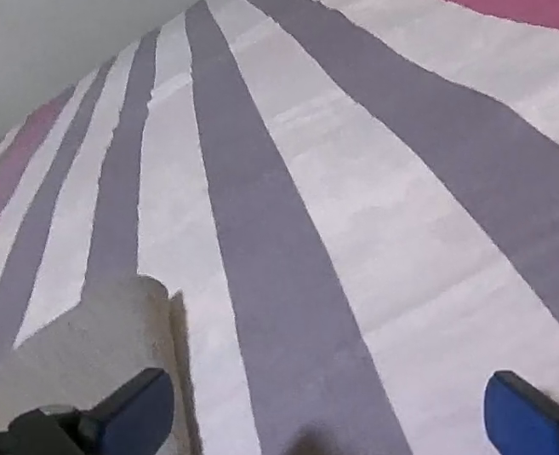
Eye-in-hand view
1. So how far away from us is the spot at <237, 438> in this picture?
Roughly 7.8 in.
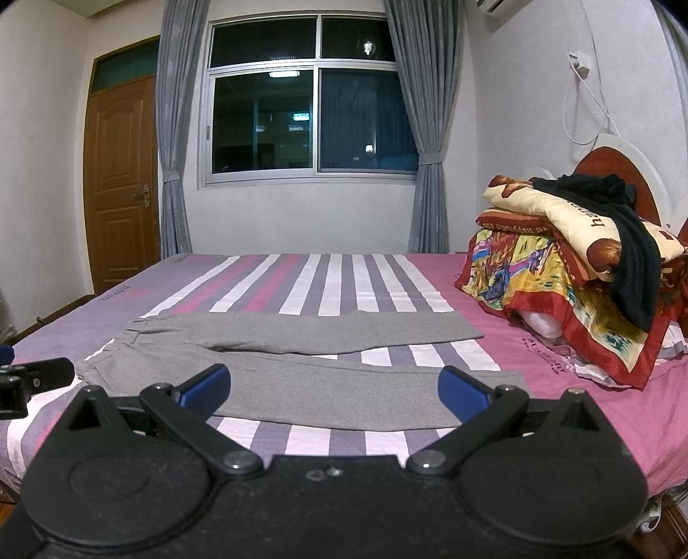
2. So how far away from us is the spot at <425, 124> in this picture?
Roughly 77.8 in.
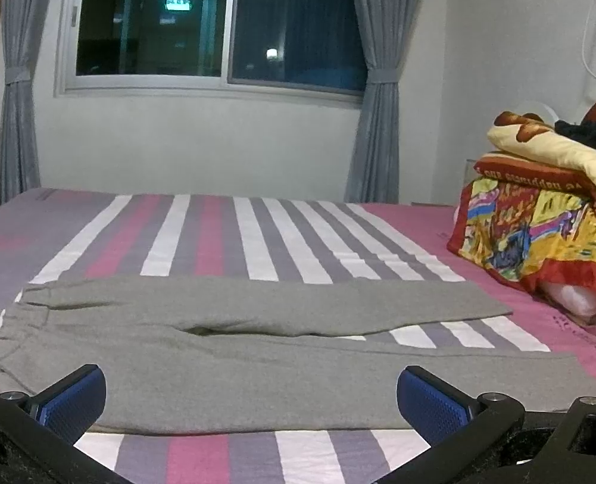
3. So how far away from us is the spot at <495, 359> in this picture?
Roughly 23.3 in.
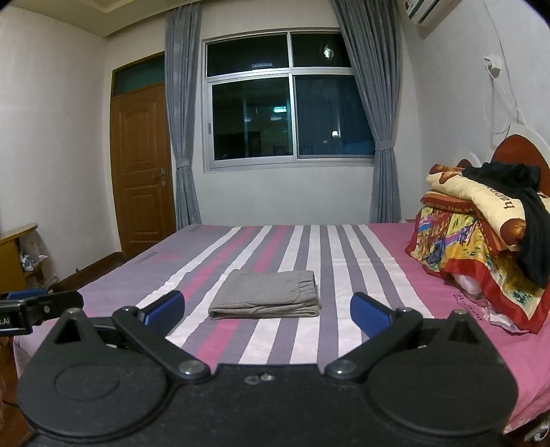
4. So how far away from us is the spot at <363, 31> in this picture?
Roughly 68.9 in.
